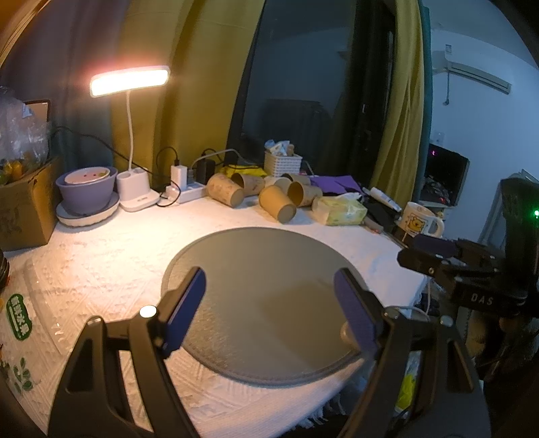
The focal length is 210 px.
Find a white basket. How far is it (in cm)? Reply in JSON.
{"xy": [276, 166], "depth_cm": 62.1}
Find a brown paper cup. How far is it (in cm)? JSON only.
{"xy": [274, 201], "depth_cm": 46.2}
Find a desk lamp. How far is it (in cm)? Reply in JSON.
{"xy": [135, 193], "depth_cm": 43.0}
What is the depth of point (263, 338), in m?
0.203
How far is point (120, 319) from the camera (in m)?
0.174
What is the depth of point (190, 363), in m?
0.158
